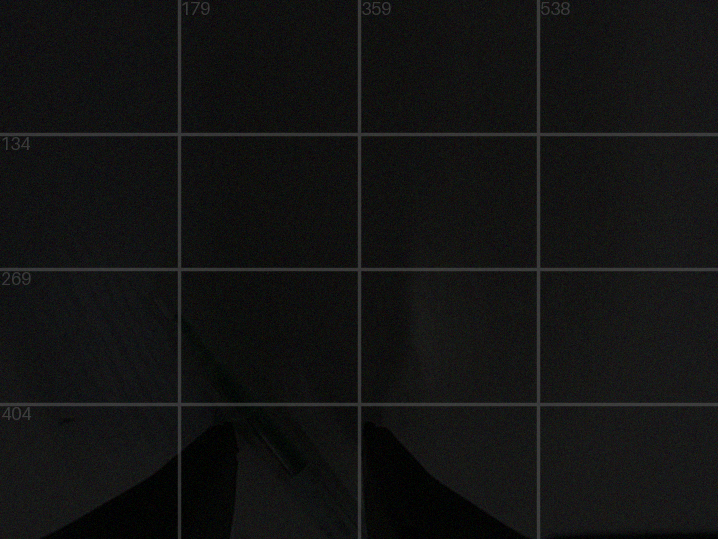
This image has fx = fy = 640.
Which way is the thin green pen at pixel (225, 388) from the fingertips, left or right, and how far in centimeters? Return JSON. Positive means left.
{"left_cm": 1.5}
